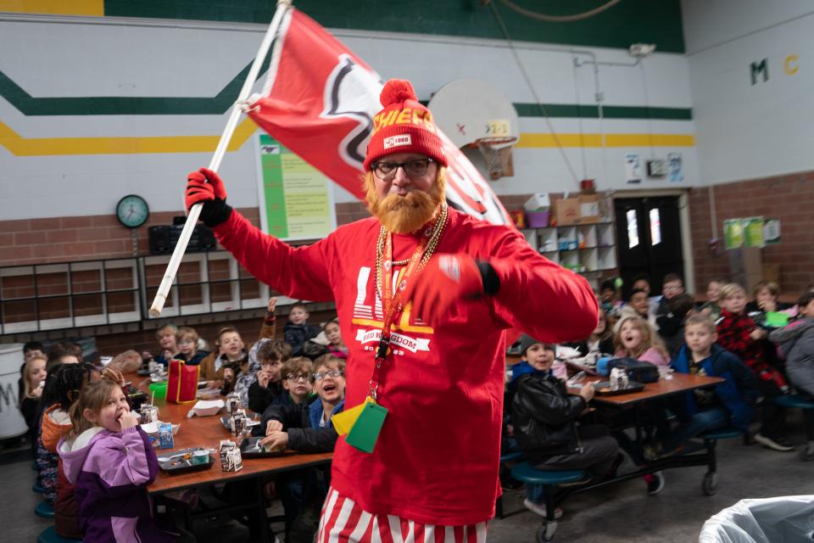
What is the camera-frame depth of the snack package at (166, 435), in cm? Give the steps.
Edges: (165, 422), (166, 449)
Real span across the view ≈ 14.1 cm
Span in pixels = √((166 − 165)² + (449 − 422)²) = 27 px
Focal length ≈ 670 px
Depth = focal length × real span / span in pixels = 670 × 14.1 / 27 = 349.9 cm
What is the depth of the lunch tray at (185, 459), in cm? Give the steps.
Edges: (158, 465), (213, 456)
Real span across the view ≈ 25.7 cm
Span in pixels = √((213 − 158)² + (465 − 456)²) = 56 px
Depth = focal length × real span / span in pixels = 670 × 25.7 / 56 = 307.5 cm
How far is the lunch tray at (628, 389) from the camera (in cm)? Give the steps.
Edges: (595, 388), (644, 387)
Real span across the view ≈ 31.2 cm
Span in pixels = √((644 − 595)² + (388 − 387)²) = 49 px
Depth = focal length × real span / span in pixels = 670 × 31.2 / 49 = 426.6 cm
